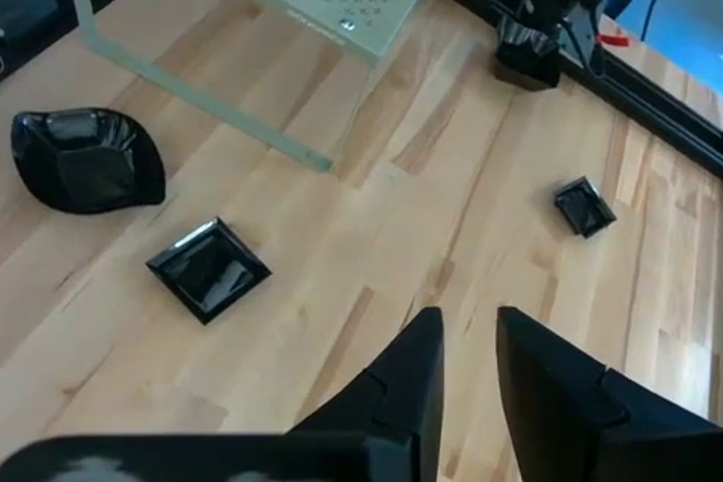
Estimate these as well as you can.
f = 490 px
(1) Which side should I shove the square black mini plate at pixel (207, 267) from, left or right, so it slides out of the frame across the closer side edge?
Solution: right
(2) If only the left half of the picture were blacked out, would the black dish at pixel (83, 149) be mostly blacked out too?
Solution: yes
(3) Gust hitting the square black mini plate at pixel (207, 267) on its outward-facing side: would it move left or right in the photo?
Solution: right
